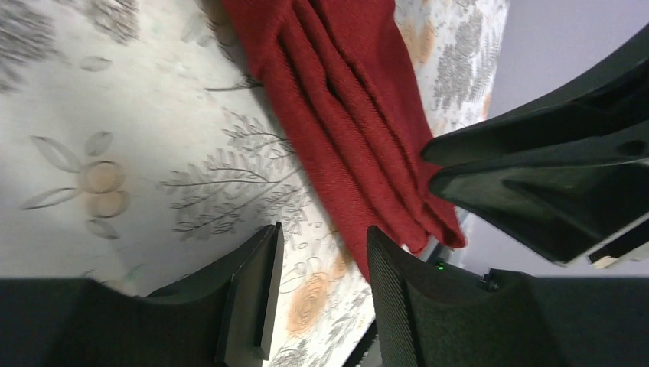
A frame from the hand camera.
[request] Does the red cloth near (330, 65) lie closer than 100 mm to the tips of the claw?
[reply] Yes.
